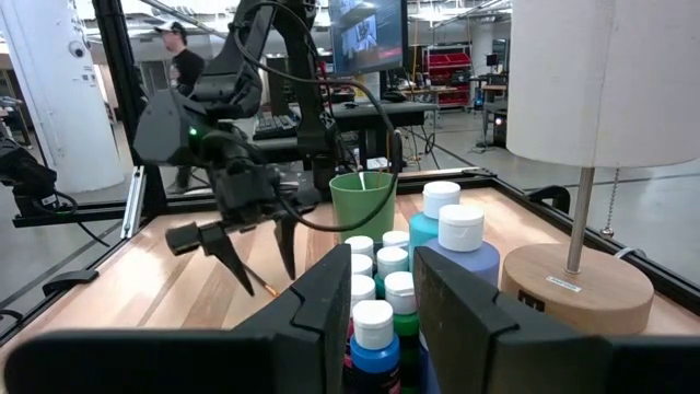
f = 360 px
The depth of the spot at pixel (661,205) is 248 cm.
The vector from the spot at pixel (661,205) to the spot at pixel (244,189) has a length of 312 cm.
The spot at pixel (96,91) lies at roughly 325 cm from the camera.
The estimated depth of the spot at pixel (412,113) from the camera is 128 cm.
The estimated distance from the spot at pixel (420,23) to the spot at pixel (412,113) is 428 cm.
